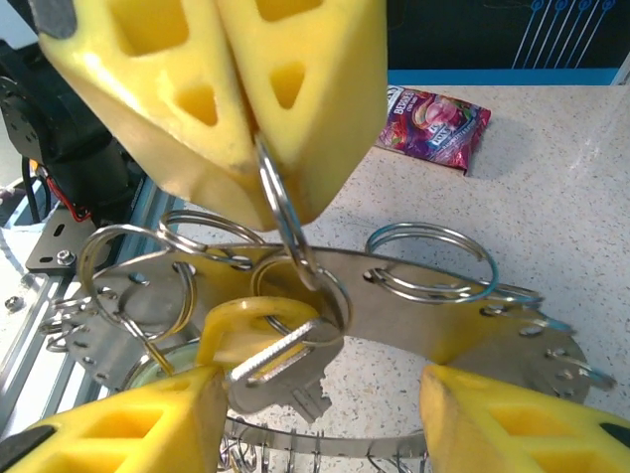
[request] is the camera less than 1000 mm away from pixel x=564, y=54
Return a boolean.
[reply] True
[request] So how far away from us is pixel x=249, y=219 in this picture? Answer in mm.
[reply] Roughly 59 mm from the viewpoint.
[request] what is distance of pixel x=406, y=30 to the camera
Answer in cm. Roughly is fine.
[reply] I'd estimate 60 cm.
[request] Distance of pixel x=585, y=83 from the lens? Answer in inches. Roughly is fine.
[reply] That's 24 in.
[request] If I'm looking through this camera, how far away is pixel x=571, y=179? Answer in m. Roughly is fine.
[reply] 0.43 m.
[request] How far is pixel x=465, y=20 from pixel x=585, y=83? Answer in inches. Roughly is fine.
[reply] Estimated: 9 in.
